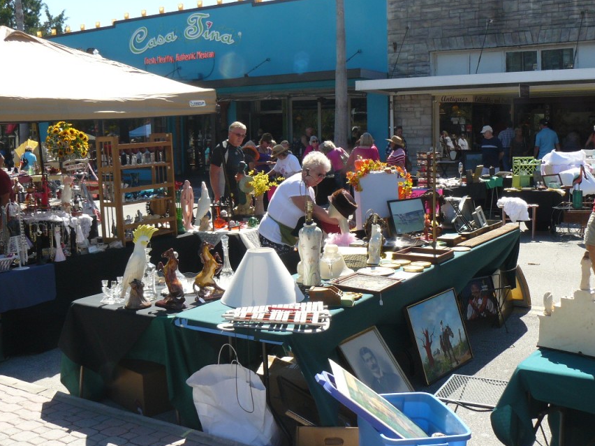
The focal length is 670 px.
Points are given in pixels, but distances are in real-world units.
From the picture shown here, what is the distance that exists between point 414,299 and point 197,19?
60.1 feet

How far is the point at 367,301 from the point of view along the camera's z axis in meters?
4.14

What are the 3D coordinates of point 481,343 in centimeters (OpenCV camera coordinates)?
(154, 101, 565)

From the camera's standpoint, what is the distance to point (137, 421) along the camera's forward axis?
13.7ft

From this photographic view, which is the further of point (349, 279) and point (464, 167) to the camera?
point (464, 167)

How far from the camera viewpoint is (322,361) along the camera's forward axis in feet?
12.3

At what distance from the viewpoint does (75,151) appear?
854 centimetres

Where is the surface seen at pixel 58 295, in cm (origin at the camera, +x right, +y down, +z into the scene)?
(-210, 64, 589)

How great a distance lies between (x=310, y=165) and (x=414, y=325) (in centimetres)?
140

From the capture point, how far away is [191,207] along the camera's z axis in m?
7.53

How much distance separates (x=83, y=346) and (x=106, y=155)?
2734 mm

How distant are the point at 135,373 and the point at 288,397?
1.02m

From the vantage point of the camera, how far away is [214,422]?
3866 millimetres

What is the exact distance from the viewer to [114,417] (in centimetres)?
426

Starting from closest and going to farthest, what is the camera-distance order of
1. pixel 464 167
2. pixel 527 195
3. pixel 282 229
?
pixel 282 229 < pixel 527 195 < pixel 464 167

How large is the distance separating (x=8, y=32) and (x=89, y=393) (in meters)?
4.00

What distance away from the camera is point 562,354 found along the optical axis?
326cm

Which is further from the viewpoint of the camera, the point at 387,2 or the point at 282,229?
the point at 387,2

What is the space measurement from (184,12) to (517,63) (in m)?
10.6

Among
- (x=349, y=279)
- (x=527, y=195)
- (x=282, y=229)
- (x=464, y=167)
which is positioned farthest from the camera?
(x=464, y=167)

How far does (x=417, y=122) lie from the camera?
18.0 m

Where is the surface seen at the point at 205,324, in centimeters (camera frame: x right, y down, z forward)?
(-52, 57, 378)
